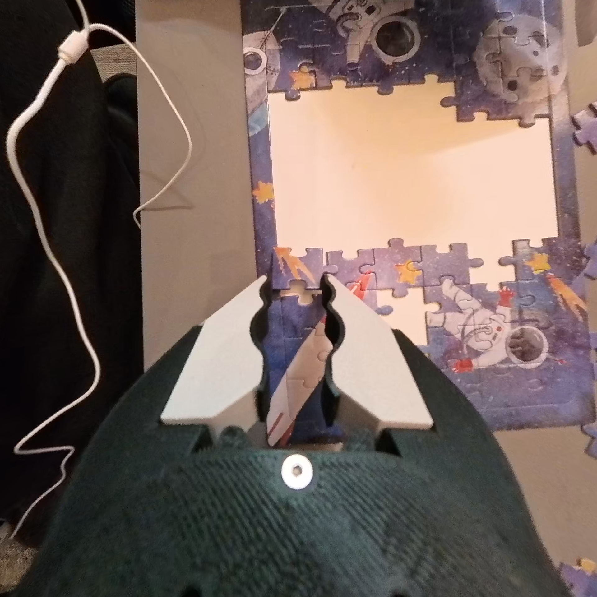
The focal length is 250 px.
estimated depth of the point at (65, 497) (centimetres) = 5
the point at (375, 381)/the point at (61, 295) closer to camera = point at (375, 381)
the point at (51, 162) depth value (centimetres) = 14
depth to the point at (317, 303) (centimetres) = 16
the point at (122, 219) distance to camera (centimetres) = 17
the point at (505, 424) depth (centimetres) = 16
